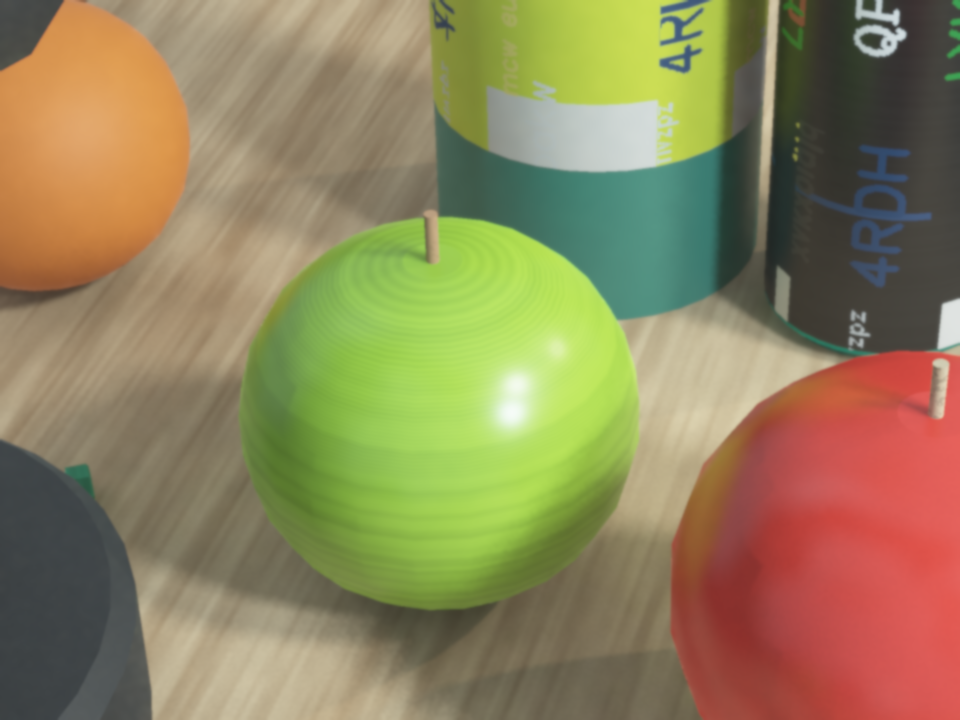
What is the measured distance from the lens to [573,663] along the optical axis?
45.4 cm

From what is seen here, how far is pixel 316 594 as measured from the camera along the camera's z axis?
1.547 ft

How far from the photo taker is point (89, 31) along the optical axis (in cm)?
53.2

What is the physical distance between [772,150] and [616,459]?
10.7 centimetres

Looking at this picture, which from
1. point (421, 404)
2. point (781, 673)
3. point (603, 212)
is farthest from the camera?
point (603, 212)

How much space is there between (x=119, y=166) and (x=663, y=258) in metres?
0.122

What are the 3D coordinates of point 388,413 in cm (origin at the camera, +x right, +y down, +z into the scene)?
(-1.6, 0.9, 42.3)

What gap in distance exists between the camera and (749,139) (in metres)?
0.537

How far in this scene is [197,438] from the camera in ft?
1.681

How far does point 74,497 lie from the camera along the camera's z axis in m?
0.443

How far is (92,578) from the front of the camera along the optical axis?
1.393ft

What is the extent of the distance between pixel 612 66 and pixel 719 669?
6.30 inches

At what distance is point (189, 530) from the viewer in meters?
0.488

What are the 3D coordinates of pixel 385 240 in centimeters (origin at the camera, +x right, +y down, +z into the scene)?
(-1.8, -2.2, 44.7)

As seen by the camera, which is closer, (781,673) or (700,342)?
(781,673)

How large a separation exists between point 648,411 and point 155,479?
0.106 m

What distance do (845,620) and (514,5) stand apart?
0.179 metres

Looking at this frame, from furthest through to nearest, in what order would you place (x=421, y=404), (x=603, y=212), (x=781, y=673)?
1. (x=603, y=212)
2. (x=421, y=404)
3. (x=781, y=673)

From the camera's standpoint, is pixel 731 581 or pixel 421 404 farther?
pixel 421 404

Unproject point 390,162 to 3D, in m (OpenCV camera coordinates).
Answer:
(-0.022, -0.049, 0.600)

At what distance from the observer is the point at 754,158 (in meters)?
0.544

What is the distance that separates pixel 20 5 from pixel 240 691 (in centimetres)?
15.3

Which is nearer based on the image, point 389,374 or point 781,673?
point 781,673
